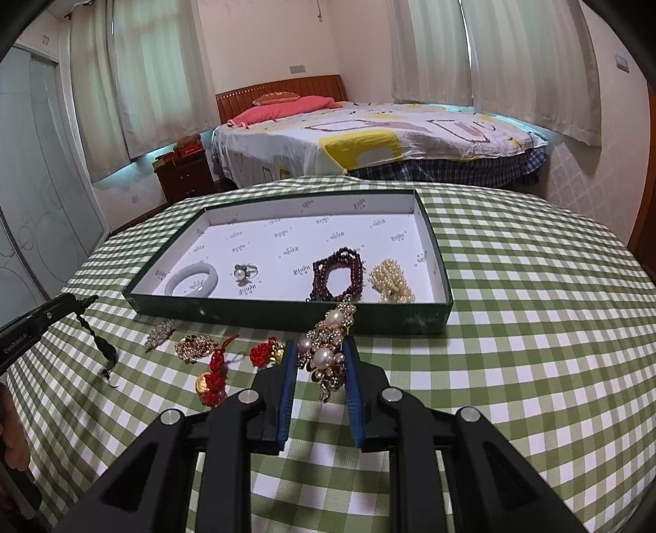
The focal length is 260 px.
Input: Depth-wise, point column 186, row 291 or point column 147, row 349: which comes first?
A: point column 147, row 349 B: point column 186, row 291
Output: A
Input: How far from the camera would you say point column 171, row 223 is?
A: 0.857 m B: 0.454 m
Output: B
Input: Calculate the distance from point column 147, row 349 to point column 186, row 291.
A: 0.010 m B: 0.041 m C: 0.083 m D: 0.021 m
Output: C
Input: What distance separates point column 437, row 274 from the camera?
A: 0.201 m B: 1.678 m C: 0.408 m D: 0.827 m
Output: A
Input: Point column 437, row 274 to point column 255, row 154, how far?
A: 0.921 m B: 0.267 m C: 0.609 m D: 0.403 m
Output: A
